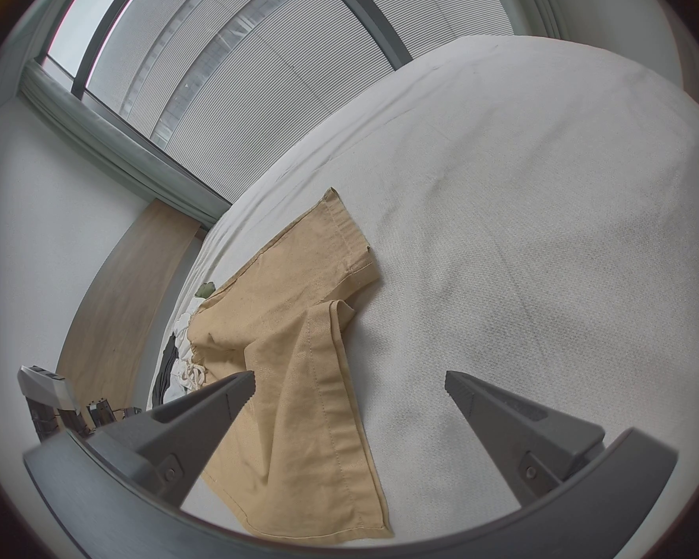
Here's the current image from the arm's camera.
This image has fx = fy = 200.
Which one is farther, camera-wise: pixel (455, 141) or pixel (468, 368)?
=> Out of pixel (455, 141) and pixel (468, 368), the one further from the camera is pixel (455, 141).
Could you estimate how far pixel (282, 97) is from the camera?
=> The camera sees pixel (282, 97) at a depth of 32.3 inches.
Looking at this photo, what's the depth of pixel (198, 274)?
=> From the lens, pixel (198, 274) is about 31.2 inches away.
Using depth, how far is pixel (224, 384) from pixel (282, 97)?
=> The estimated distance from pixel (282, 97) to pixel (224, 384) is 51.2 inches.
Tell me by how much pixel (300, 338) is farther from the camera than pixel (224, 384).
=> The depth gap between pixel (224, 384) and the farther pixel (300, 338) is 3.3 inches.
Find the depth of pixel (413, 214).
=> Looking through the camera, pixel (413, 214) is about 7.8 inches away.
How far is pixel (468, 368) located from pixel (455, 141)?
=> The direct distance between pixel (468, 368) and pixel (455, 141) works out to 10.2 inches.
